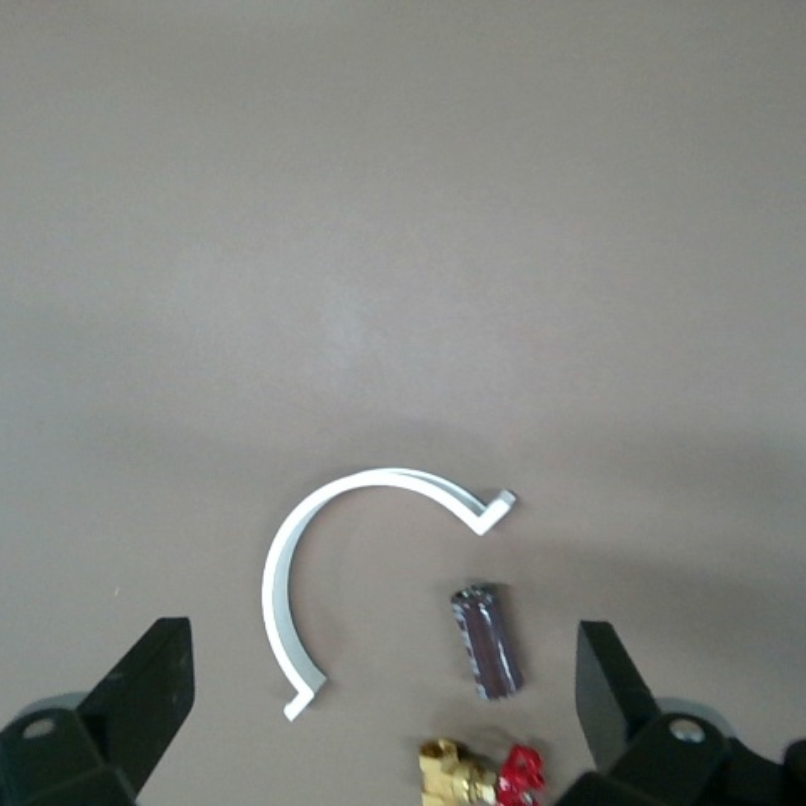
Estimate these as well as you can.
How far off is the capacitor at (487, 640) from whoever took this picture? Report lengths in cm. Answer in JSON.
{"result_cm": 37.8}
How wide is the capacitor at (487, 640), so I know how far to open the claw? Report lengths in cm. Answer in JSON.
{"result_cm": 2.8}
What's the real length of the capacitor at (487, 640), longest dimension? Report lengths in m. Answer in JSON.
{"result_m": 0.066}
